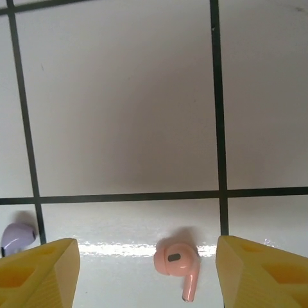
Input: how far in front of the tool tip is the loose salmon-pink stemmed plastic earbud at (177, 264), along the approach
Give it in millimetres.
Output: 21 mm or so.
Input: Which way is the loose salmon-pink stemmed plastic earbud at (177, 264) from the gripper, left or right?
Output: Right, as far as I can tell.
